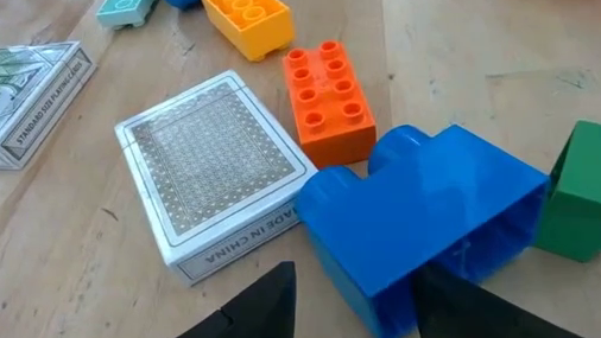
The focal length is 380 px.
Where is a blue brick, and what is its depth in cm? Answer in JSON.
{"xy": [432, 231], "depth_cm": 10.9}
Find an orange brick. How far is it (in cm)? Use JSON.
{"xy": [329, 85], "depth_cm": 17.3}
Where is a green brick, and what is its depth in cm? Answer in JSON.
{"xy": [599, 189], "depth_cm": 10.9}
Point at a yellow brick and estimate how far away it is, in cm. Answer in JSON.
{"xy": [245, 21], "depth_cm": 22.6}
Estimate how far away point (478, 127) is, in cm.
17.1
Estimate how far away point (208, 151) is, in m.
0.165
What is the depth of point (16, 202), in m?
0.193
